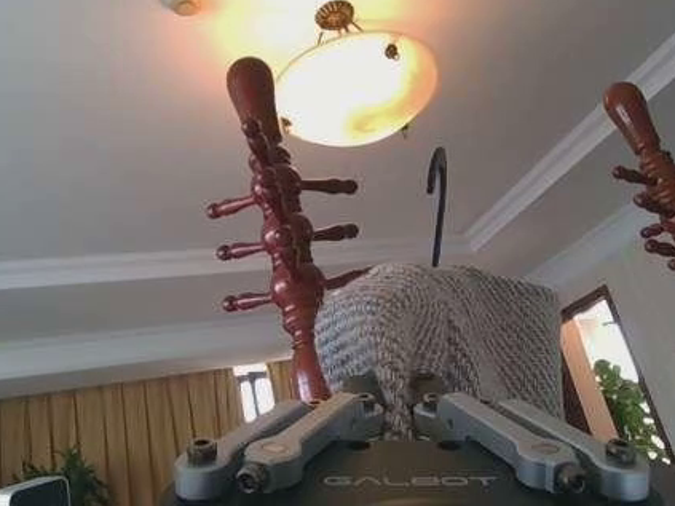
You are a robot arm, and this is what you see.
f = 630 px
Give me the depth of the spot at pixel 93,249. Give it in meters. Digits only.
3.60
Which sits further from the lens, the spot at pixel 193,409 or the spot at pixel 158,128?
spot at pixel 193,409
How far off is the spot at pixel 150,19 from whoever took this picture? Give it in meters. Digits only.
2.14
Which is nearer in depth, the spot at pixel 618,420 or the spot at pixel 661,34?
spot at pixel 661,34
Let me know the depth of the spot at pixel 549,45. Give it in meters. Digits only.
2.69
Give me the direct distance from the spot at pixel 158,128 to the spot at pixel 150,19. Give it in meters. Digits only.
0.63
